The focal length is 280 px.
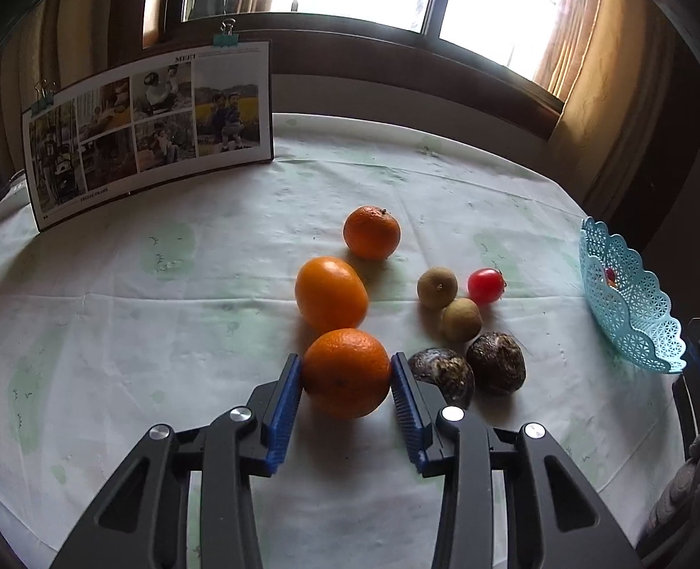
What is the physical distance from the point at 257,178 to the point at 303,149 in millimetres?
84

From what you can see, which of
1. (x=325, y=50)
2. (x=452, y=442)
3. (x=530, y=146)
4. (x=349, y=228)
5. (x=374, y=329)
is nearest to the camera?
(x=452, y=442)

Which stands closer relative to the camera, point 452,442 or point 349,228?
point 452,442

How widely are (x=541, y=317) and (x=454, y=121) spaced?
0.634m

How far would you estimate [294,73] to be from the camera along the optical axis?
1.602ft

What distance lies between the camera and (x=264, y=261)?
0.179 m

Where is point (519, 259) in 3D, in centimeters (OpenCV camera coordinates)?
(16.4, -2.5, 23.7)

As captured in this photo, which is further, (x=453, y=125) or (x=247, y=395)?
(x=453, y=125)

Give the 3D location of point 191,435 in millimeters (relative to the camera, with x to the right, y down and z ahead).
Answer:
(-49, 46, 67)

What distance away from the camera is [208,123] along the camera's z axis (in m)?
0.219

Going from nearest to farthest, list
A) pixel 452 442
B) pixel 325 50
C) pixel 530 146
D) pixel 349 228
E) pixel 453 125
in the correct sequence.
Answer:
pixel 452 442, pixel 349 228, pixel 325 50, pixel 453 125, pixel 530 146

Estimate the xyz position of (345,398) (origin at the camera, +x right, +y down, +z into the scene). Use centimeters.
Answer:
(-0.2, 4.5, 10.5)

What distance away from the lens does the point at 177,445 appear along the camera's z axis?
6.0cm

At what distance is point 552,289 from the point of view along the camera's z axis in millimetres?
218

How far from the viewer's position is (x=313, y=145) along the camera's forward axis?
0.311m

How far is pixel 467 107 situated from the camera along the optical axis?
587 mm

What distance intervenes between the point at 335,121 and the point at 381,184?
0.144 meters

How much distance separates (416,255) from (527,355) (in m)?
0.113

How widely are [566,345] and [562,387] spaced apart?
0.042 metres

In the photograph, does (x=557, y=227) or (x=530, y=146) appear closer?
(x=557, y=227)

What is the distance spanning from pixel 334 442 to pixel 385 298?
94 mm

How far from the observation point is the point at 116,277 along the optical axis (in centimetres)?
14.6

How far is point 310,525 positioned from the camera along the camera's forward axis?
0.280 ft
